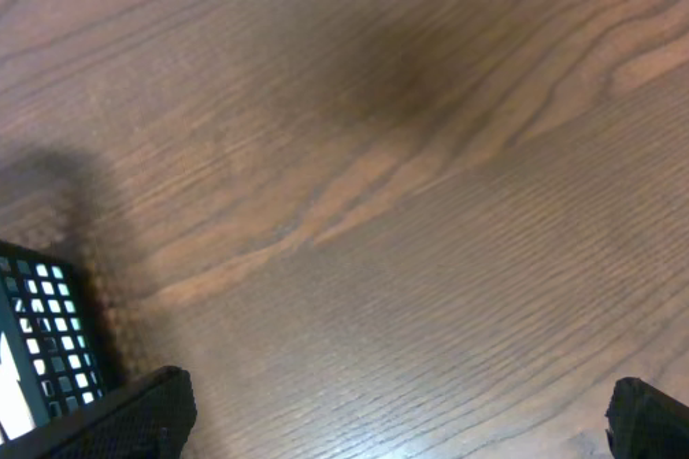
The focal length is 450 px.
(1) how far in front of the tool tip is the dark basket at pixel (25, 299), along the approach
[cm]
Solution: 13.9 cm.
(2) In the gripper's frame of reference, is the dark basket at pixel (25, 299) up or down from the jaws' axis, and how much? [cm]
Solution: 6.0 cm down.
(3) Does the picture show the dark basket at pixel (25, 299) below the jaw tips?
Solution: No.
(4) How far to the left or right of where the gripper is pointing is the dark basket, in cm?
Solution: 21.0 cm left.
